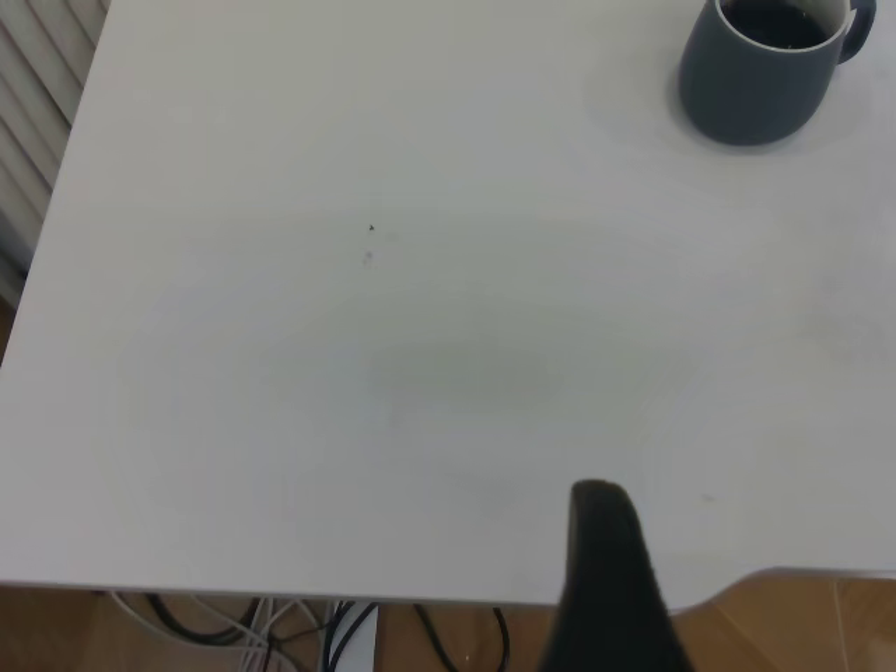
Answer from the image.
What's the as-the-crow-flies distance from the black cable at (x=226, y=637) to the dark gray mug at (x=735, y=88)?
around 125.5 cm
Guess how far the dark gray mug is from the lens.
around 52.9 cm
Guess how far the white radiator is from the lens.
around 76.8 cm
